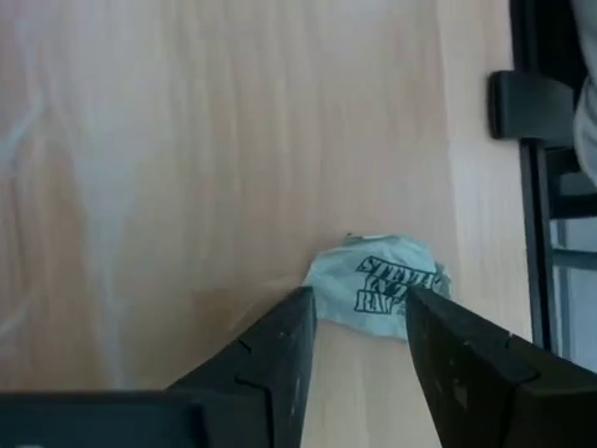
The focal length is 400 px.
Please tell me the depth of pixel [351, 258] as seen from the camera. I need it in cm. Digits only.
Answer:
11.2
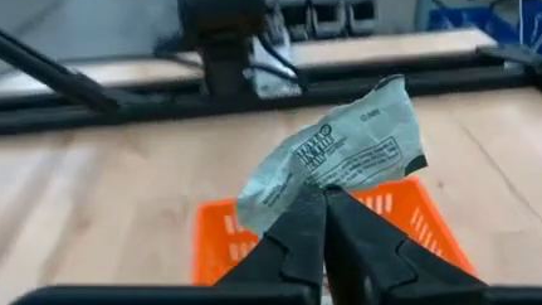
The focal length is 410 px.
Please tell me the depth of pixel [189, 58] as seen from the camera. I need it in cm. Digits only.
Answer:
59.9
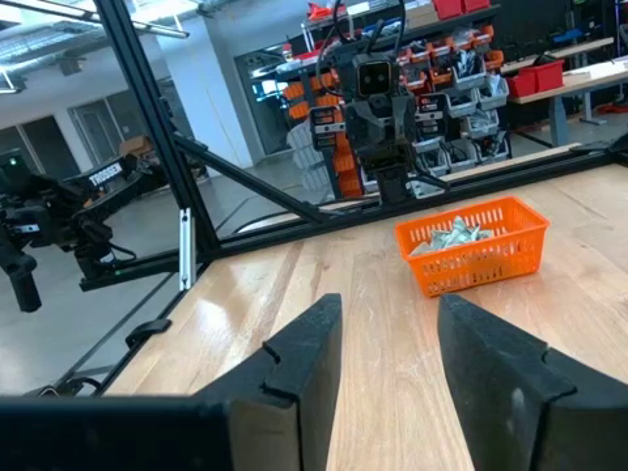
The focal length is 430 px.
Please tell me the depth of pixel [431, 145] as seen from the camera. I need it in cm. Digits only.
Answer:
220.6
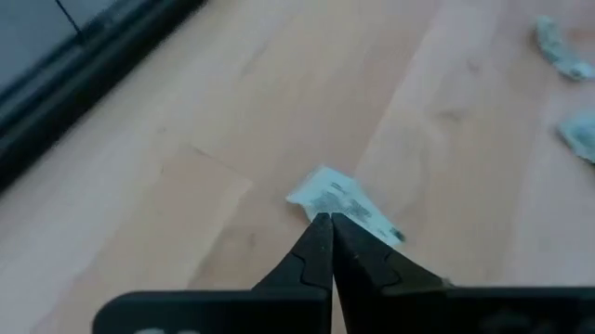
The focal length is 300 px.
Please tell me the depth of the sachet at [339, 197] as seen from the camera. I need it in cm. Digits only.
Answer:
16.5
